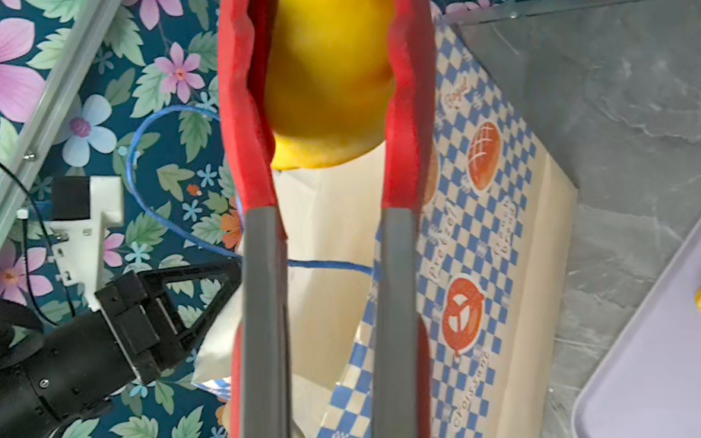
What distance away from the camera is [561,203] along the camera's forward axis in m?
0.502

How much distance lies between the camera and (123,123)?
0.660 meters

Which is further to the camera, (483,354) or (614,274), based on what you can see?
(614,274)

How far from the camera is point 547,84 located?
61.2 cm

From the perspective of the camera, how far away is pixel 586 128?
556 mm

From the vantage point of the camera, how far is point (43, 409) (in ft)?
1.022

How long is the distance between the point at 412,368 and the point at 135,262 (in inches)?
27.19

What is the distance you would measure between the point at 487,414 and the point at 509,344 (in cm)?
5.8

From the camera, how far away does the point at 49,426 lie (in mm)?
317

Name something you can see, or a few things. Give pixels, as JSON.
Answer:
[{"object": "golden bun", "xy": [328, 20]}]

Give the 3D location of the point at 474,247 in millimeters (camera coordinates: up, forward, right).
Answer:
(-21, 398, 95)

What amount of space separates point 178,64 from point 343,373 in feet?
1.780

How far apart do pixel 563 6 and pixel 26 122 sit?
25.53 inches

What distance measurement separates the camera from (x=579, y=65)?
1.948 ft

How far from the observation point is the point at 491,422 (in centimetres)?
40.8

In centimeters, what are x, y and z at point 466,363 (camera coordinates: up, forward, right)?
(-10.4, 38.8, 8.7)

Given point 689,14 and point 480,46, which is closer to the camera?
point 689,14
